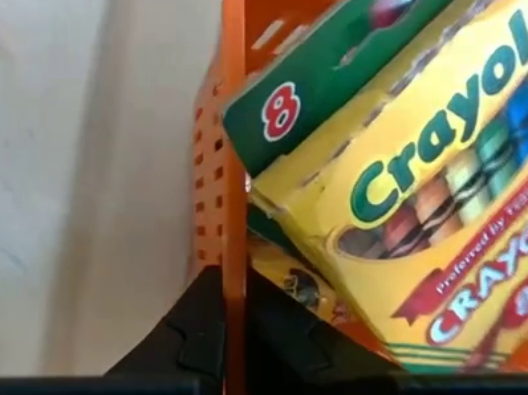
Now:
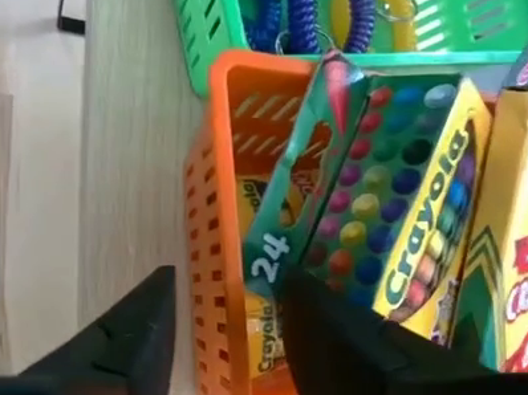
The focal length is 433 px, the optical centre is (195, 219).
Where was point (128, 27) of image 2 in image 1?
out of view
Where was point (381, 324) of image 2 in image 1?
on the gripper
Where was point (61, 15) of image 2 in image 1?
out of view
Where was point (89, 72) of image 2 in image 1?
out of view
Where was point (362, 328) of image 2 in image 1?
on the gripper
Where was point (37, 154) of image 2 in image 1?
out of view
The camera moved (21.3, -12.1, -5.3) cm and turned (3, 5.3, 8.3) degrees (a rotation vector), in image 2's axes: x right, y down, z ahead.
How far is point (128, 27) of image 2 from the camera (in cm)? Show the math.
Same point in image 1: out of view, so can't triangulate
Depth ~ 16.4 cm
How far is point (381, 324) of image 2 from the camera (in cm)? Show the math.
Same point in image 1: it moves with the camera, so can't triangulate
Depth ~ 7.3 cm
